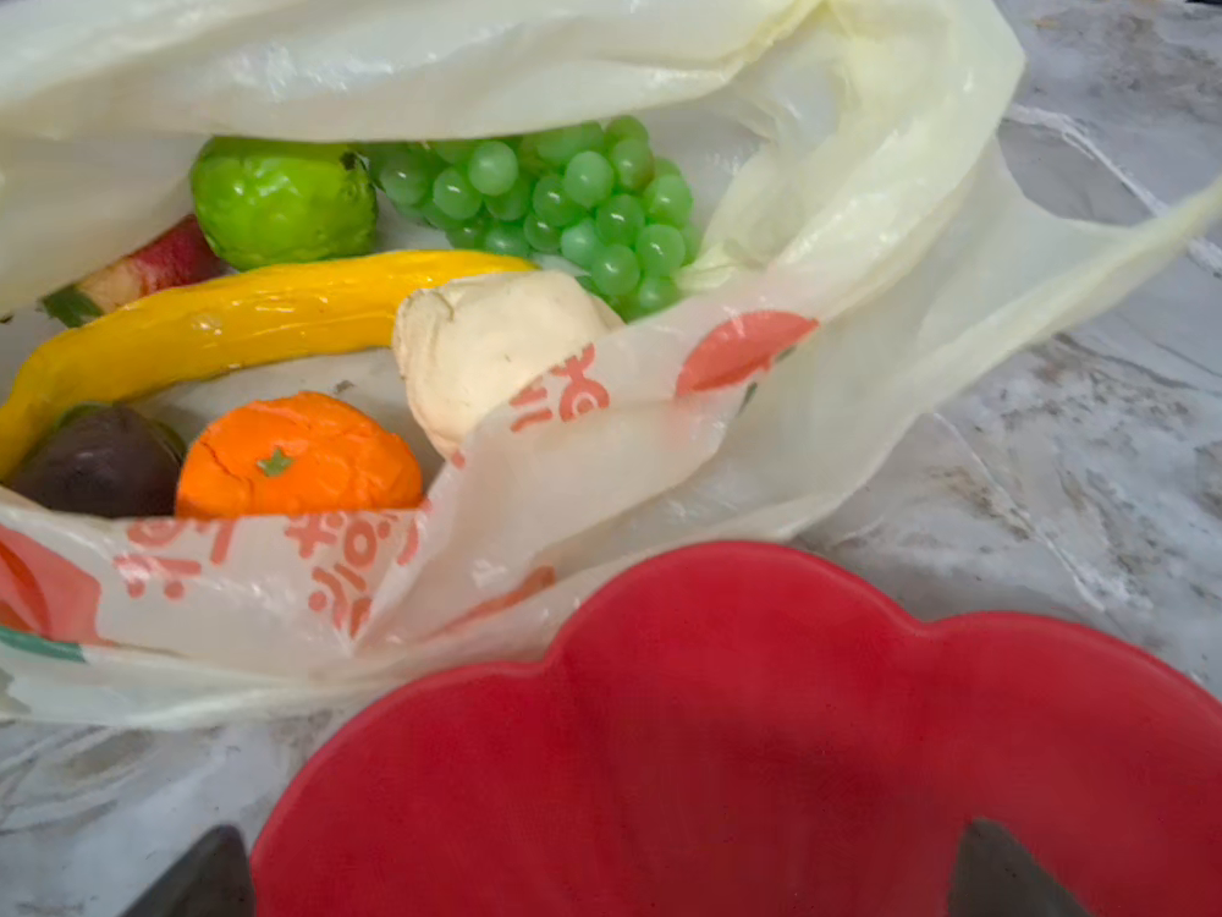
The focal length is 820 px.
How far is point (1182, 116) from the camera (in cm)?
36.6
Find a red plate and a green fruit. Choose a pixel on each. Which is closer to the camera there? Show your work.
Red plate: pixel (673, 808), depth ≈ 20.1 cm
Green fruit: pixel (282, 202), depth ≈ 30.4 cm
Depths: 20.1 < 30.4
Answer: red plate
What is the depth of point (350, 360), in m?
0.320
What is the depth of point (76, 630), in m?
0.188
